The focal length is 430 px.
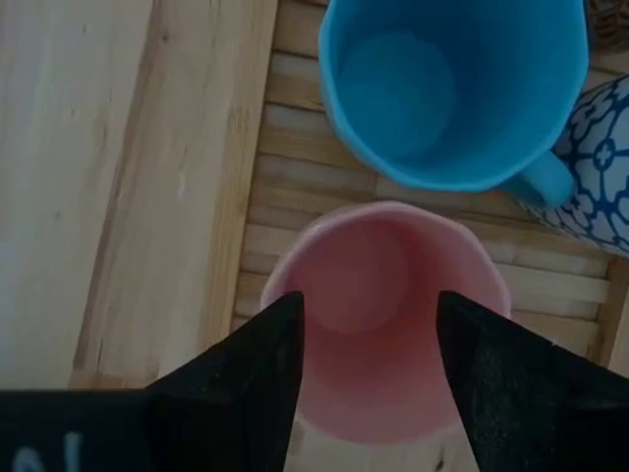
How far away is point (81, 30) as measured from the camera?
0.219 meters

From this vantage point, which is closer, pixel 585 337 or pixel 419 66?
pixel 419 66

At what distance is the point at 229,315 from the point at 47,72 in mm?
154

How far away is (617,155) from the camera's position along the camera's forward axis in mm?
141

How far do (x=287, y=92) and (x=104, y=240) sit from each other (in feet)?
0.414

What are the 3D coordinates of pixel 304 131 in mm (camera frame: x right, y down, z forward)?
(-5, -56, 230)

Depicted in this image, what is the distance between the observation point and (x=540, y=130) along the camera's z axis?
142 millimetres

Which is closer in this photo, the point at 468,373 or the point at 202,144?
the point at 468,373

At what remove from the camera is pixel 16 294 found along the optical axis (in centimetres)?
23.5

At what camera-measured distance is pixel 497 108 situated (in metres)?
0.177

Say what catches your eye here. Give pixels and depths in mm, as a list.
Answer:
- pink mug [374, 308]: 226 mm

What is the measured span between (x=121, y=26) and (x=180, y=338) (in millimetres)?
167

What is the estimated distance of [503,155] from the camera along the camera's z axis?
150 mm

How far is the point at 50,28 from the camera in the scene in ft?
0.716

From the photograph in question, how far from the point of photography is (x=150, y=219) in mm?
233

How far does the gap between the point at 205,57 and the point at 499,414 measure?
21.5 cm

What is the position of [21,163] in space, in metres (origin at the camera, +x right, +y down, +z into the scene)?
(-0.151, -0.037, 0.226)
